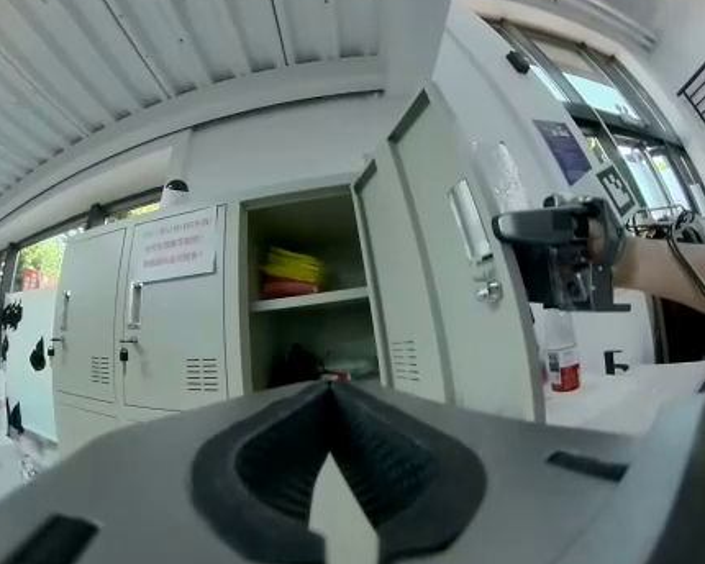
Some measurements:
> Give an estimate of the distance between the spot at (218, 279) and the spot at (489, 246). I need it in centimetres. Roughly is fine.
44
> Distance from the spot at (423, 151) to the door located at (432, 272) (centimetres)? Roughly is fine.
16
